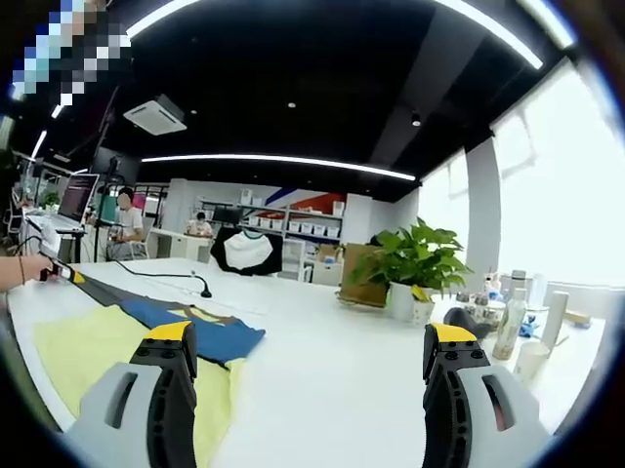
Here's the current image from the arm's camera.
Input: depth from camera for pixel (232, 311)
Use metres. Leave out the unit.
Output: 0.52
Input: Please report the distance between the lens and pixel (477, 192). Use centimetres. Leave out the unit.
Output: 199
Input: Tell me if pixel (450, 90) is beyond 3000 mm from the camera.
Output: no
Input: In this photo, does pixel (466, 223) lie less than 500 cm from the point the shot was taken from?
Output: yes
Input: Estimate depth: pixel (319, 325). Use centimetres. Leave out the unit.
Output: 53
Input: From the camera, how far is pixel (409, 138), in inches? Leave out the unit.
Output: 104
